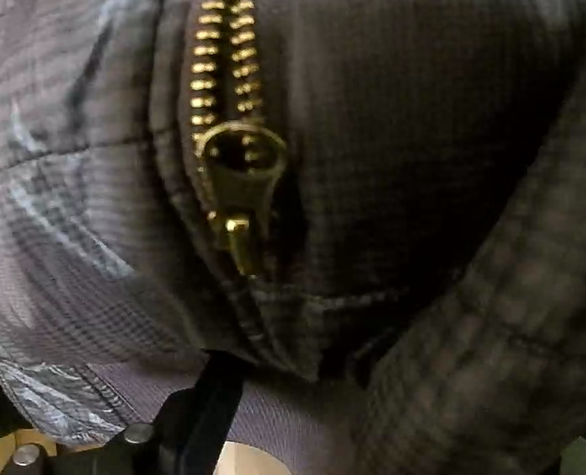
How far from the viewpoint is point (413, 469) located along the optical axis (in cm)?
5.9

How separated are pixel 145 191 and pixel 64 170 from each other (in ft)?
0.070

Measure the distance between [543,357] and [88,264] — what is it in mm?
88

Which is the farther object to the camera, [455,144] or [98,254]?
[98,254]

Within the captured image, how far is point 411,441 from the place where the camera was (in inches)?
2.33

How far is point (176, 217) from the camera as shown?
0.070m

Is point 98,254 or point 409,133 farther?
point 98,254

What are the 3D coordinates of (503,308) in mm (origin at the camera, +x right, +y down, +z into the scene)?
(27, 9, 47)

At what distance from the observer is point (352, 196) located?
2.30 inches

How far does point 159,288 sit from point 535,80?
0.248 ft

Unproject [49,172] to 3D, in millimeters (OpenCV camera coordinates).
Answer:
(-51, -13, 74)

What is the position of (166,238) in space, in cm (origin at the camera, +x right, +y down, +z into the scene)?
(-2.3, 0.0, 7.2)

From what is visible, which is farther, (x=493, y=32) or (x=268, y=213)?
(x=268, y=213)

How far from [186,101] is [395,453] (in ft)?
0.219

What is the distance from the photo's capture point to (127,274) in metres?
0.081

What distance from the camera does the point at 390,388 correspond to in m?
0.066

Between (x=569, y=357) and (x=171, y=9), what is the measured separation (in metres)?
0.075

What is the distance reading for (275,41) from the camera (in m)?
0.052

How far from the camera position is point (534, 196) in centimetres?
4.4

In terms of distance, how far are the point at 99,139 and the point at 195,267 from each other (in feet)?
0.097

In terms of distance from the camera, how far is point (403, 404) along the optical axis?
0.062 meters
